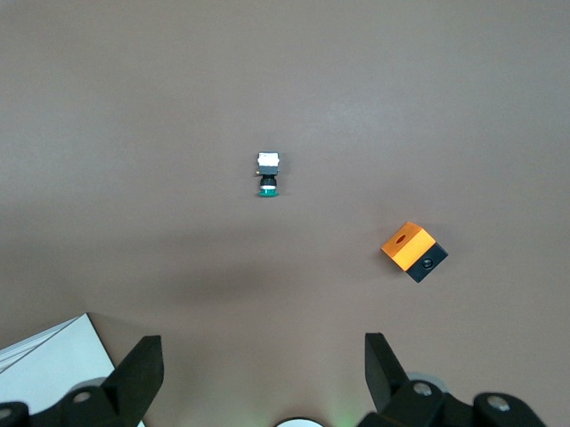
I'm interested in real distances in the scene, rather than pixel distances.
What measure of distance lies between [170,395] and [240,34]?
71.1cm

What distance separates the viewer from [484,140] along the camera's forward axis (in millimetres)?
614

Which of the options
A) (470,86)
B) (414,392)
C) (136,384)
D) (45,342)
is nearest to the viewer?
(414,392)

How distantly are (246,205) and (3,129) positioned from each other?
0.467 m

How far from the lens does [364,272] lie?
2.150 feet

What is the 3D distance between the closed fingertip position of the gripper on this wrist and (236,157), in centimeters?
49.9

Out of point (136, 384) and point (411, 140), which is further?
point (411, 140)

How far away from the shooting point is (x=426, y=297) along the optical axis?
661mm

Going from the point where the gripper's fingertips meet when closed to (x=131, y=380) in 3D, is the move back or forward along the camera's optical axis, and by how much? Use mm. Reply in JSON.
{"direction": "back", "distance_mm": 44}

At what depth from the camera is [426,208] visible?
2.082 feet

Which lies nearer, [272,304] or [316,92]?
[316,92]

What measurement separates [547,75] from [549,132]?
0.327ft

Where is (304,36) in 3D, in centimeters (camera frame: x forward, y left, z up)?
(59.3, -2.9, 30.9)

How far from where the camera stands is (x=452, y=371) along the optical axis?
68.2 cm

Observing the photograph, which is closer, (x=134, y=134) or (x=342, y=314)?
(x=134, y=134)

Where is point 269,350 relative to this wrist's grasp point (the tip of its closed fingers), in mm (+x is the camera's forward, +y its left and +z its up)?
(519, 24, -209)

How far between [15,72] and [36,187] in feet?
0.676

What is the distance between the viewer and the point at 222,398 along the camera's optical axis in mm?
700

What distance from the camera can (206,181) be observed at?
63.5 cm

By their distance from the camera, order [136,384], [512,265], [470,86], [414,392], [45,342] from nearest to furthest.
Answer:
[414,392] → [136,384] → [45,342] → [470,86] → [512,265]

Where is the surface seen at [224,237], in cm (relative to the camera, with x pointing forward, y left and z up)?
(64.9, 11.7, -4.2)

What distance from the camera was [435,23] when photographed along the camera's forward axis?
58.5cm

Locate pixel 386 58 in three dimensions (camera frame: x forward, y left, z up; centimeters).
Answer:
(59.6, -17.4, 27.3)

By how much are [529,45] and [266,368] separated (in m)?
0.762

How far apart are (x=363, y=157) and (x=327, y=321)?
32.1 centimetres

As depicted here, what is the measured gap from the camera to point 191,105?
2.017 ft

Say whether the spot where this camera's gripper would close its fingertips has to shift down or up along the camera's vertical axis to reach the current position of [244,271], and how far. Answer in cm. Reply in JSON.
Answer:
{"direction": "down", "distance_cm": 4.9}
